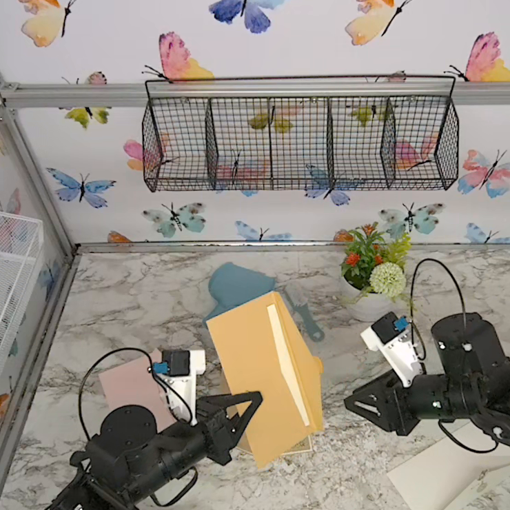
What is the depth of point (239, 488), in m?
0.880
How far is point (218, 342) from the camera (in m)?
0.666
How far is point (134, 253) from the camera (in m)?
1.246
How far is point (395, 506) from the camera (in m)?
0.862
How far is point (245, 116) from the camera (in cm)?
97.2
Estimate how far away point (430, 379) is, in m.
0.652
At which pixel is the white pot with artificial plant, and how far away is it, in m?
(373, 280), 0.966 m
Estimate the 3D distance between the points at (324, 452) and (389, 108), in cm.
63.6
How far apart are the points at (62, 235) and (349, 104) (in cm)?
72.3
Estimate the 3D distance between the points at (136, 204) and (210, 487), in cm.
65.5
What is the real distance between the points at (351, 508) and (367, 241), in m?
0.485
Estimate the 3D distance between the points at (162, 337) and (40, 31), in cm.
59.2
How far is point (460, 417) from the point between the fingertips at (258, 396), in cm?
26.1
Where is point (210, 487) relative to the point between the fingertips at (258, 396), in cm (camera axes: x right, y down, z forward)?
-9.2, 18.7, 17.4
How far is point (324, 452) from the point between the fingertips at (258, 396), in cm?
28.0
